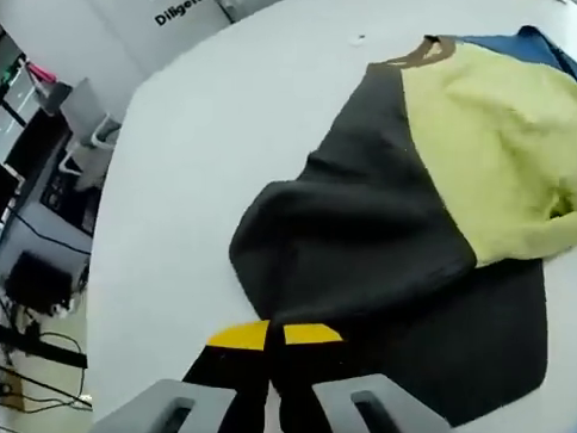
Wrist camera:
Of the white table at x=218, y=111 and the dark grey cloth at x=372, y=237, the camera is farther from the white table.
Between point x=130, y=166 and point x=365, y=258, the one lying at greater depth is point x=130, y=166.
From where the picture was taken, point x=399, y=342 is about 11.1 centimeters away.
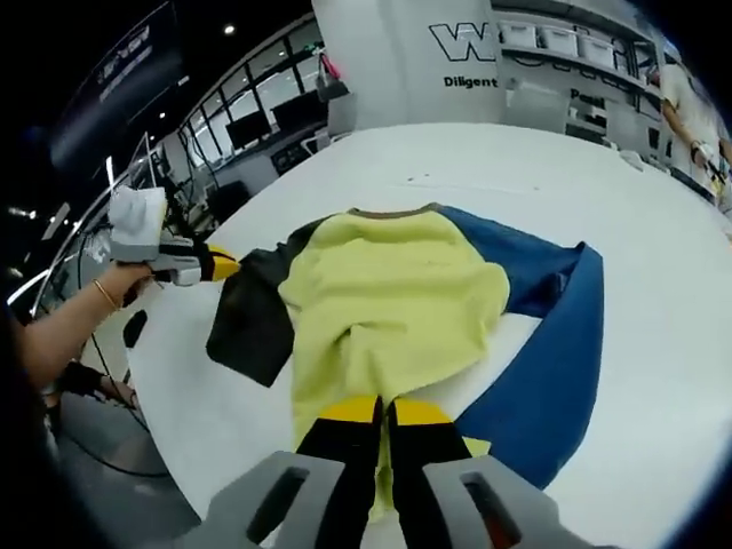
Of the garment at x=390, y=292 and point x=538, y=213, the camera is farther from point x=538, y=213.
Between point x=563, y=246 and point x=415, y=105, the one lying at greater depth is point x=415, y=105.
From where the picture was taken, point x=367, y=318 is about 18.8 centimeters away.
